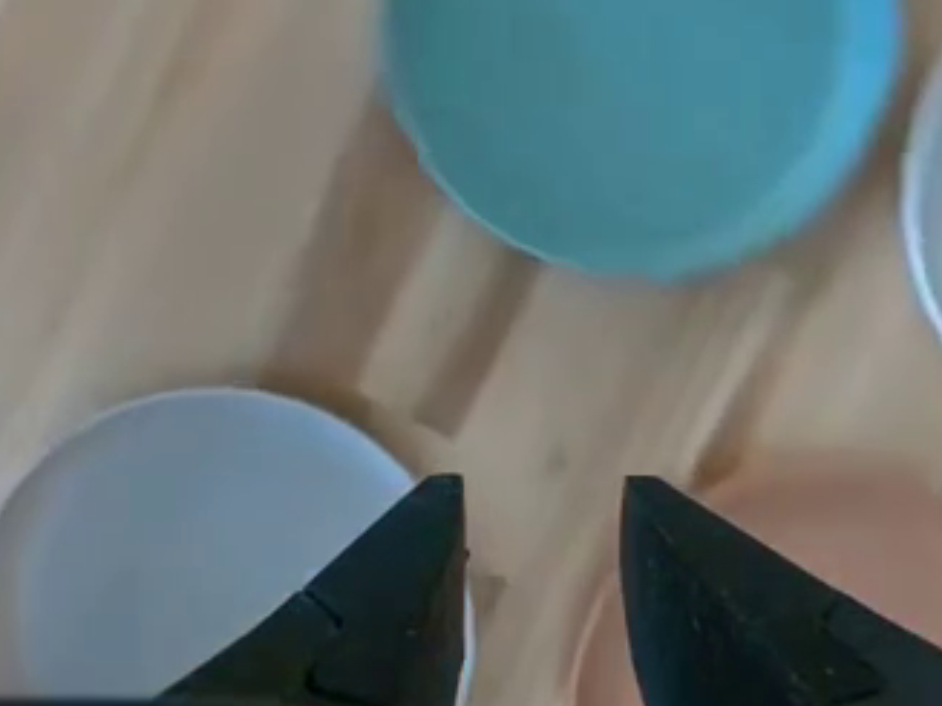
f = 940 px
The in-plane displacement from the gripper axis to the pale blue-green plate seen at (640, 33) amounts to 5.3 centimetres to the right and 5.0 centimetres up.
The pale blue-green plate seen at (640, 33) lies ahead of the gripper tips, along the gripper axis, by 27.3 centimetres.
